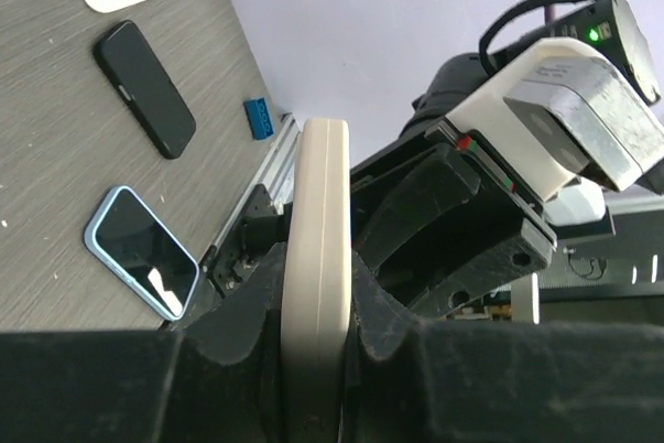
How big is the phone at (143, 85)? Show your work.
Physical size ≈ 15.1 cm
Edges: (108, 32), (185, 147)
Apparent size = √((185 − 108)² + (147 − 32)²) = 138 px
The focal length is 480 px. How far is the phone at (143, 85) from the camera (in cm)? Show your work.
Distance = focal length × physical size / apparent size = 480 × 15.1 / 138 = 52.5 cm
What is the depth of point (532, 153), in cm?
20.0
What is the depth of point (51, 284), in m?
0.398
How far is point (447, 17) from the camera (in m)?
0.741
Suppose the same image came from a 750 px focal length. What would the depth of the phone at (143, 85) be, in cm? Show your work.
Distance = focal length × physical size / apparent size = 750 × 15.1 / 138 = 82.1 cm
